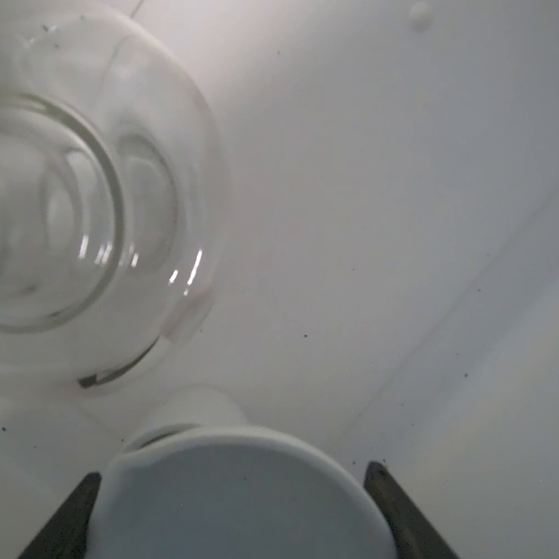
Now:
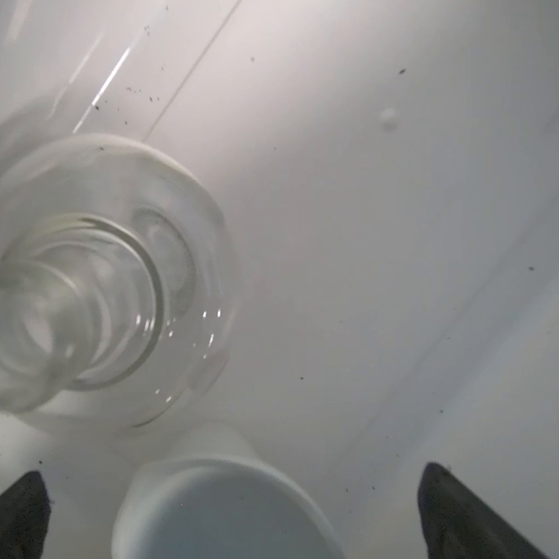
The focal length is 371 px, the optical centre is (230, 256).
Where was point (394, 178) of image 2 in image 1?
[421, 95]
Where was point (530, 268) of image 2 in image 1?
out of view
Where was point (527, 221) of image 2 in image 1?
out of view
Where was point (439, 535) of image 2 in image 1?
on the gripper
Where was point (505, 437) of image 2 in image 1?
[534, 404]
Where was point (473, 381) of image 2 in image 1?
[502, 340]
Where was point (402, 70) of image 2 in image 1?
out of view
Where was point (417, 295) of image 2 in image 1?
[443, 239]
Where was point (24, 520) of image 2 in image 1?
on the gripper
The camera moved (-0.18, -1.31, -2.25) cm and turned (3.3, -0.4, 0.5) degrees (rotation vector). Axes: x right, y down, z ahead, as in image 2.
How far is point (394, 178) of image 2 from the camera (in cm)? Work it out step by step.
In image 1: (421, 95)
Lens distortion: small, but non-square pixels can throw off triangulation
Estimated depth ≈ 13.9 cm
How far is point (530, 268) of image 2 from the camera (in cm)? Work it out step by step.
In image 1: out of view, so can't triangulate
Estimated depth ≈ 14.5 cm
